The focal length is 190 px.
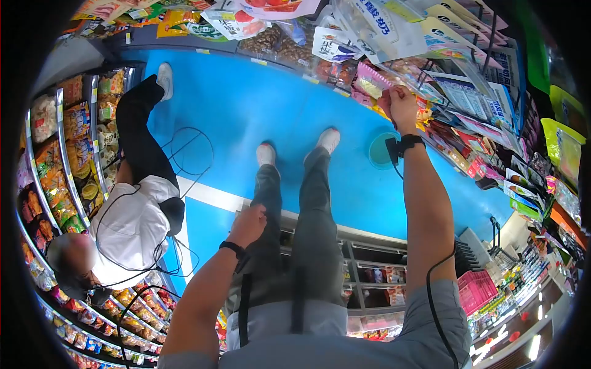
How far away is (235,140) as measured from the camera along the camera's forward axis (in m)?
1.14

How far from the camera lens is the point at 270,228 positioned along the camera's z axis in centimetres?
82.4

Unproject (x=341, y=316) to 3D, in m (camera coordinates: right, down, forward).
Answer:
(0.107, 0.379, 0.455)

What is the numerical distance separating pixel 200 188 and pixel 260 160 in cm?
77.3

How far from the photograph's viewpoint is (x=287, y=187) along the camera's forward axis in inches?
50.63

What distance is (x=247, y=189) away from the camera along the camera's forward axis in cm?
123.9

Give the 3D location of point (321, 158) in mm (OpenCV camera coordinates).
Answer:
(88, -154, 1017)

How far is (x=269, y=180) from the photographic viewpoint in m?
1.06

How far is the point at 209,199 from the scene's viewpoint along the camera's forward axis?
4.509 ft

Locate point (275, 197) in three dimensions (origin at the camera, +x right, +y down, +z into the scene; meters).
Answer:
(-0.160, 0.056, 1.014)

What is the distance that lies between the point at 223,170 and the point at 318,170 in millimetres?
671

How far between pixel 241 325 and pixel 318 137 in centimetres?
99.6

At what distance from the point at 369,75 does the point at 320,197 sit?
1.763 feet

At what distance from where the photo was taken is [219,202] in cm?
132.8

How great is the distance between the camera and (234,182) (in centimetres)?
124.2

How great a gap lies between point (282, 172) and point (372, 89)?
79.4 centimetres

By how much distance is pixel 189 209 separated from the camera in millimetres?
1393

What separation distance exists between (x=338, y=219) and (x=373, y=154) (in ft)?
2.40
